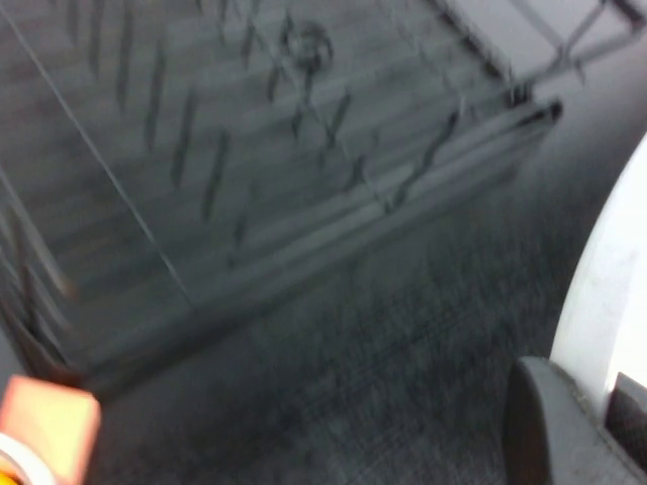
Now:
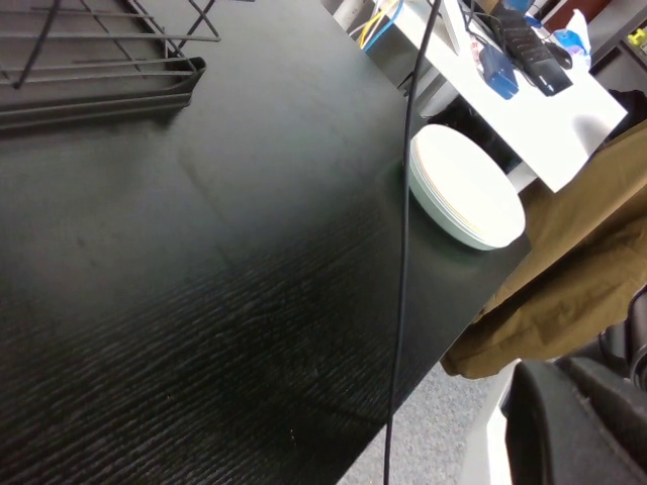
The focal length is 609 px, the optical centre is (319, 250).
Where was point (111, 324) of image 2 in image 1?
out of view
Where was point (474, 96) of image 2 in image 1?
out of view
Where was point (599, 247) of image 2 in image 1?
out of view
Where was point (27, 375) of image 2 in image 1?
out of view
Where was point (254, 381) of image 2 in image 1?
out of view
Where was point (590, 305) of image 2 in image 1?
out of view
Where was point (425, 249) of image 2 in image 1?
out of view
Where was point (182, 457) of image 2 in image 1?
out of view
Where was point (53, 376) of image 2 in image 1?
out of view
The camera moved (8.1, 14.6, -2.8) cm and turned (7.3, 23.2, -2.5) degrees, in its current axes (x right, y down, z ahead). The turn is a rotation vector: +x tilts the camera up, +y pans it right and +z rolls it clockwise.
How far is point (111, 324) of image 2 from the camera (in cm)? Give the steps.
Match in image 1: out of view, so can't triangulate
Depth ≈ 38.6 cm
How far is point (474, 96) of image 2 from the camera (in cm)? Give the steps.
Match in image 1: out of view, so can't triangulate
Depth ≈ 117.6 cm
